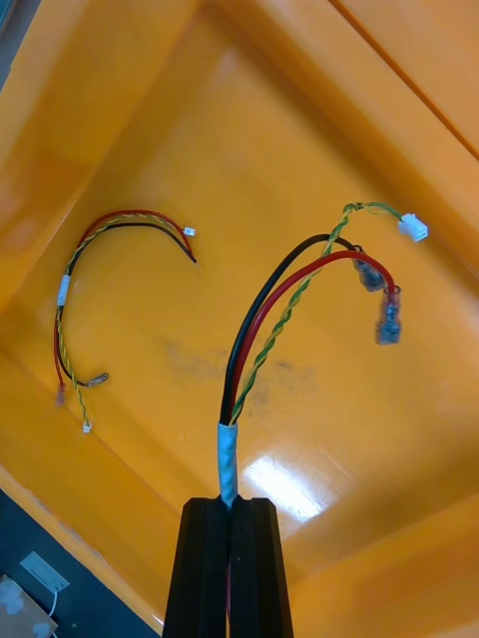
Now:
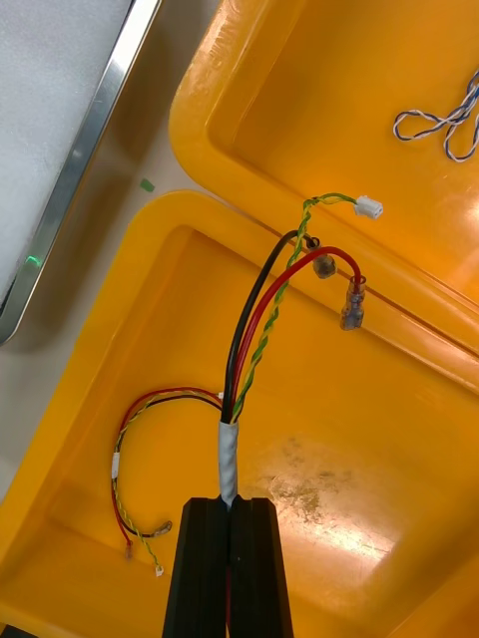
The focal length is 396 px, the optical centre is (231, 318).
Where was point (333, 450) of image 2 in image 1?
[300, 336]
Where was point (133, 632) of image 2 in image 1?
[34, 465]
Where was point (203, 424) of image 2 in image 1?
[162, 264]
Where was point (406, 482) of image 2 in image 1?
[375, 403]
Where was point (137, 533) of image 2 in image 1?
[72, 378]
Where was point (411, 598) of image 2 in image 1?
[345, 545]
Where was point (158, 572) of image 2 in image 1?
[85, 428]
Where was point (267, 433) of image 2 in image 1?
[230, 294]
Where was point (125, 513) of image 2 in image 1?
[64, 351]
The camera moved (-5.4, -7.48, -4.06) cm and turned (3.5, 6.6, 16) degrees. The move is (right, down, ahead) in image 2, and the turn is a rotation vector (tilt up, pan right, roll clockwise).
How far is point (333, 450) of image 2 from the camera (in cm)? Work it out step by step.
In image 1: (300, 336)
Lens distortion: small
With the camera's turn undone = (300, 336) rotated by (-3.5, -6.6, -16) degrees = (260, 346)
Parallax in y = 346 - 450 = -104 px
Pixels from centre = 346 - 318 = 28 px
Depth = (focal length × move down - pixels from centre × move ahead) / parallax = (396 × (-7.48) - 28 × (-4.06)) / (-104) = (-2962.08 - (-113.68)) / (-104) = -2848.4 / (-104) = 27.4 cm
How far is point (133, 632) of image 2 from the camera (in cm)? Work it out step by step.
In image 1: (34, 465)
Lens distortion: too large to triangulate
Depth by eye ≈ 27.5 cm
